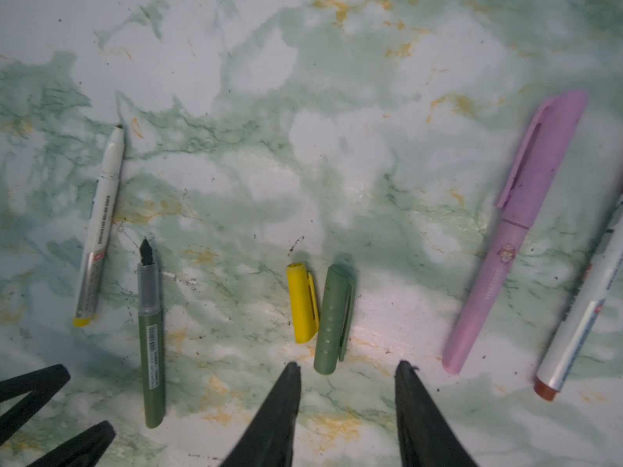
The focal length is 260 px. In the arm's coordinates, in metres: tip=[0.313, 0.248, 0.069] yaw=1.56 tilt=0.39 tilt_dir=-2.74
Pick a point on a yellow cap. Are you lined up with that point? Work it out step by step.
Yellow cap: pixel (305, 320)
Where the gripper would land: (359, 308)
Offset right in the image ≈ -0.029 m
Offset up in the image ≈ -0.004 m
Image right, in the arm's axes = (cos(yaw), sin(yaw)) = (cos(1.56), sin(1.56)) = (0.011, 1.000)
Image up, in the arm's axes = (-sin(yaw), cos(yaw)) = (-1.000, 0.011)
Move = offset right · image right + offset up · image up = -0.029 · (0.011, 1.000) + (-0.004) · (-1.000, 0.011) = (0.004, -0.029) m
Target = tip + move = (0.313, 0.248) + (0.004, -0.029) = (0.317, 0.219) m
Distance to move = √(0.004² + (-0.029)²) = 0.029 m
Lined up (within 0.02 m)? 0.029 ≥ 0.02, so no
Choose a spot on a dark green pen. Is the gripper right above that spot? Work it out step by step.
Dark green pen: pixel (150, 307)
Where the gripper would land: (359, 308)
Offset right in the image ≈ -0.132 m
Offset up in the image ≈ -0.004 m
Image right, in the arm's axes = (cos(yaw), sin(yaw)) = (cos(1.56), sin(1.56)) = (0.011, 1.000)
Image up, in the arm's axes = (-sin(yaw), cos(yaw)) = (-1.000, 0.011)
Move = offset right · image right + offset up · image up = -0.132 · (0.011, 1.000) + (-0.004) · (-1.000, 0.011) = (0.003, -0.132) m
Target = tip + move = (0.313, 0.248) + (0.003, -0.132) = (0.316, 0.116) m
Distance to move = √(0.003² + (-0.132)²) = 0.132 m
Lined up (within 0.02 m)? 0.132 ≥ 0.02, so no
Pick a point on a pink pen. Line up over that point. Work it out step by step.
Pink pen: pixel (552, 129)
Where the gripper would land: (359, 308)
Offset right in the image ≈ 0.085 m
Offset up in the image ≈ 0.088 m
Image right, in the arm's axes = (cos(yaw), sin(yaw)) = (cos(1.56), sin(1.56)) = (0.011, 1.000)
Image up, in the arm's axes = (-sin(yaw), cos(yaw)) = (-1.000, 0.011)
Move = offset right · image right + offset up · image up = 0.085 · (0.011, 1.000) + 0.088 · (-1.000, 0.011) = (-0.087, 0.086) m
Target = tip + move = (0.313, 0.248) + (-0.087, 0.086) = (0.226, 0.334) m
Distance to move = √((-0.087)² + 0.086²) = 0.122 m
Lined up before moving (within 0.02 m)? 0.122 ≥ 0.02, so no
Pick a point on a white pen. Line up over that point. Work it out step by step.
White pen: pixel (100, 218)
Where the gripper would land: (359, 308)
Offset right in the image ≈ -0.161 m
Offset up in the image ≈ 0.048 m
Image right, in the arm's axes = (cos(yaw), sin(yaw)) = (cos(1.56), sin(1.56)) = (0.011, 1.000)
Image up, in the arm's axes = (-sin(yaw), cos(yaw)) = (-1.000, 0.011)
Move = offset right · image right + offset up · image up = -0.161 · (0.011, 1.000) + 0.048 · (-1.000, 0.011) = (-0.050, -0.160) m
Target = tip + move = (0.313, 0.248) + (-0.050, -0.160) = (0.263, 0.088) m
Distance to move = √((-0.050)² + (-0.160)²) = 0.168 m
Lined up before moving (within 0.02 m)? 0.168 ≥ 0.02, so no
